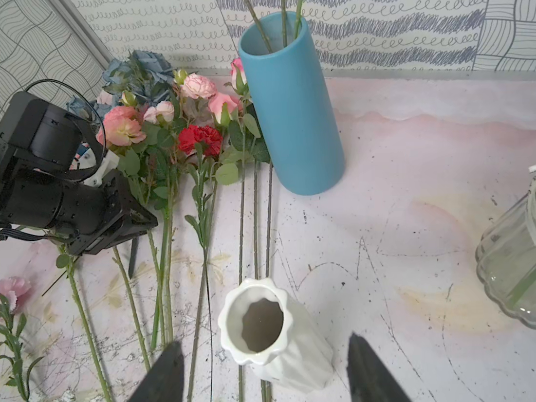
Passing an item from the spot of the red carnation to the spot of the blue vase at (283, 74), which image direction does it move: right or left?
Right.
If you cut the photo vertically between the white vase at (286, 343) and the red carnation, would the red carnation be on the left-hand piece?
Yes.
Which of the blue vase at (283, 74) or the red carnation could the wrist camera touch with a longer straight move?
The red carnation.
